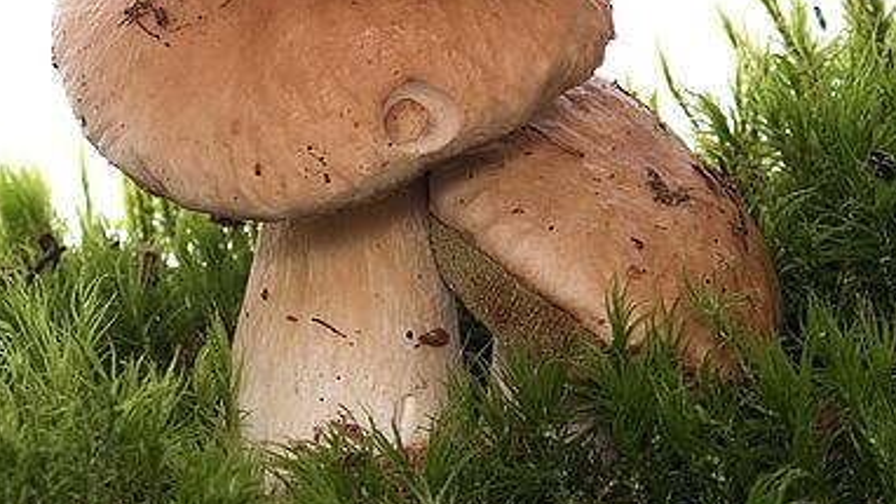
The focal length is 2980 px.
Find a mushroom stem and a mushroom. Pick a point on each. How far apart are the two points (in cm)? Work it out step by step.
Mushroom stem: pixel (345, 327), depth ≈ 47.4 cm
Mushroom: pixel (322, 62), depth ≈ 42.5 cm
Difference across the image ≈ 4.0 cm
Depth difference = 47.4 - 42.5 = 4.9 cm
Distance = sqrt(difference across the image^2 + depth difference^2) = sqrt(4.0^2 + 4.9^2) = 6.3 cm
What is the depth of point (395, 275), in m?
0.476
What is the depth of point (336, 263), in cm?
47.3
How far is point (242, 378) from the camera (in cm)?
48.5
